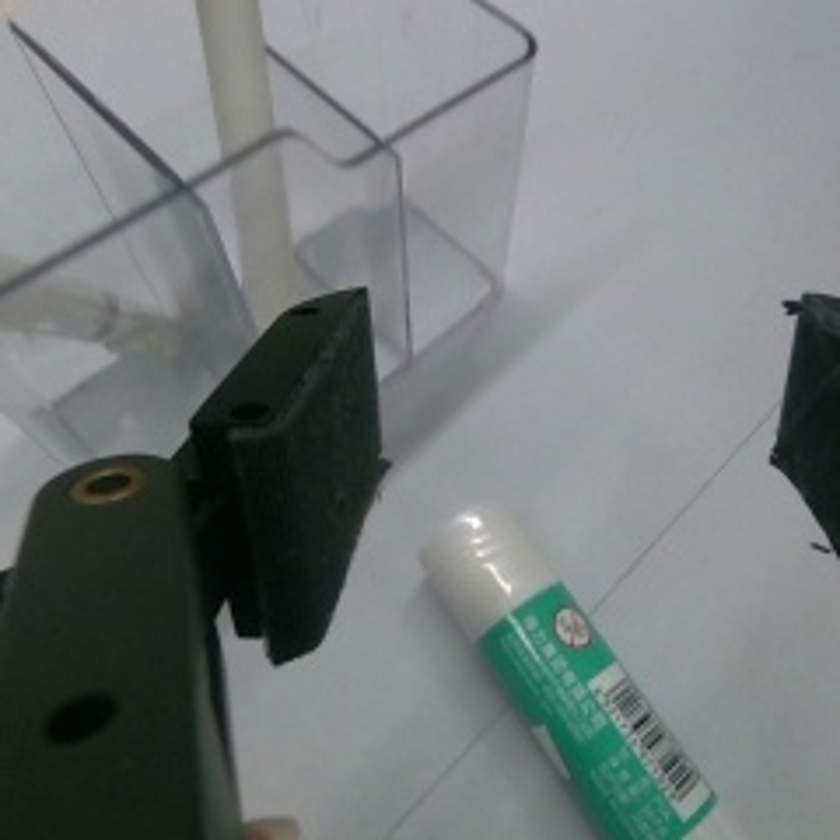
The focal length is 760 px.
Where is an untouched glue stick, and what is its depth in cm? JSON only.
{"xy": [600, 733], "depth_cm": 15.8}
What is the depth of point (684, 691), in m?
0.187
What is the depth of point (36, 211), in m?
0.165
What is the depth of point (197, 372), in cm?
15.1
